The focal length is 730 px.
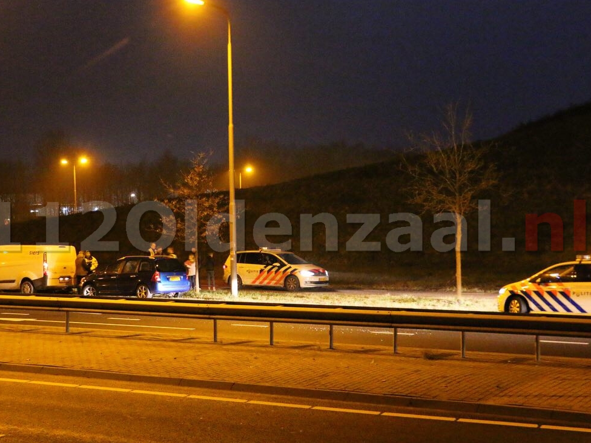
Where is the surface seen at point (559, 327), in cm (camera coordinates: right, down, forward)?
(406, 164, 1132)

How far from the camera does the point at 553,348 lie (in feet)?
47.1

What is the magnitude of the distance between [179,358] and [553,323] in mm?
6050

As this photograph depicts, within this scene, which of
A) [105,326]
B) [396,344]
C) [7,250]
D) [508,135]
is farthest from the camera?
[508,135]

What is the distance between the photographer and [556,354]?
13.5 metres

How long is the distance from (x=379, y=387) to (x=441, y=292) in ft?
63.9

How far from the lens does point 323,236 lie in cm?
4621

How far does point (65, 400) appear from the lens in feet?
31.4

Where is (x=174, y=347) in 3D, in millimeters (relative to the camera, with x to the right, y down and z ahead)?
(-2254, 2344, 13588)

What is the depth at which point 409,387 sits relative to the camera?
9.72 metres

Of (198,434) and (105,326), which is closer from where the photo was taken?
(198,434)

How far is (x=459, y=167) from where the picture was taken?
985 inches

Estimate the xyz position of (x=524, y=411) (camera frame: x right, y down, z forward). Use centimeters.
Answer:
(266, 221, 851)

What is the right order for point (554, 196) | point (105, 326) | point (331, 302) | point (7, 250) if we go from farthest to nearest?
point (554, 196) → point (7, 250) → point (331, 302) → point (105, 326)

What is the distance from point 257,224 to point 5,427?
136ft

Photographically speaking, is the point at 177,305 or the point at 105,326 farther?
the point at 105,326

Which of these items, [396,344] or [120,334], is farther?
[120,334]

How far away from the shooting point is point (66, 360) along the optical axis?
12.1m

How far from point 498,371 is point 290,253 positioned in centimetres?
1930

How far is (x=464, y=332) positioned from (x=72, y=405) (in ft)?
20.6

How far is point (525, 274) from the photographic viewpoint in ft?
110

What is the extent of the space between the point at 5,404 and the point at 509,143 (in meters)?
47.1

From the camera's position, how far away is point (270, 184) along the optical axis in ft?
193
